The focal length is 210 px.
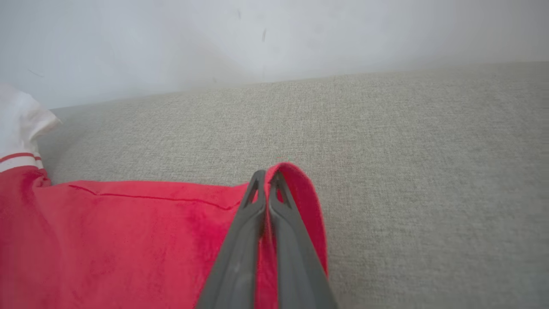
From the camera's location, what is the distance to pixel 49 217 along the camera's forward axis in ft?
0.490

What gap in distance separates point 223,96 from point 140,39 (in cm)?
24.0

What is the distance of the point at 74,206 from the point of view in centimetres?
15.5

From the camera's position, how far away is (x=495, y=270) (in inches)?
3.43

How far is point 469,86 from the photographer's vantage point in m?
0.172

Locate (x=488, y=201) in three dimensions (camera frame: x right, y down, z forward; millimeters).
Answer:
(113, 15, 106)

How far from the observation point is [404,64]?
1.008 feet

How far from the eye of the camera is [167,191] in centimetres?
15.1

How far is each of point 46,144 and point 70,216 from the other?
0.161 metres

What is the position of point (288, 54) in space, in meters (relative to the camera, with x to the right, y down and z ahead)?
(0.023, -0.181, 0.325)

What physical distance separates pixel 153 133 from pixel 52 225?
10.4 cm

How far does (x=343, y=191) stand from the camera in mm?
124

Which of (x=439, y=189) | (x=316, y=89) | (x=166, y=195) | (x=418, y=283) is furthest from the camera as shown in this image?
(x=316, y=89)

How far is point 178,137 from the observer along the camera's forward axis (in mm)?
191

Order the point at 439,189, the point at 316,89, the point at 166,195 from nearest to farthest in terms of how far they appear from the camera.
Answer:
the point at 439,189 < the point at 166,195 < the point at 316,89

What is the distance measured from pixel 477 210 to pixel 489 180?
0.023m

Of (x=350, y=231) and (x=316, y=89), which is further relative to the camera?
(x=316, y=89)

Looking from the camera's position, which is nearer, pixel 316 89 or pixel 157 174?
pixel 157 174

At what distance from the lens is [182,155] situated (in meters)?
0.173

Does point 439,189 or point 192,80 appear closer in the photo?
point 439,189

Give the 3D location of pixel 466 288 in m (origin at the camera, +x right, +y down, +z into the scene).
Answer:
(0.082, 0.050, 0.086)

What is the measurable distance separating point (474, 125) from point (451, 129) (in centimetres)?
1.7

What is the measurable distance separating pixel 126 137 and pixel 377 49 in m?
0.341
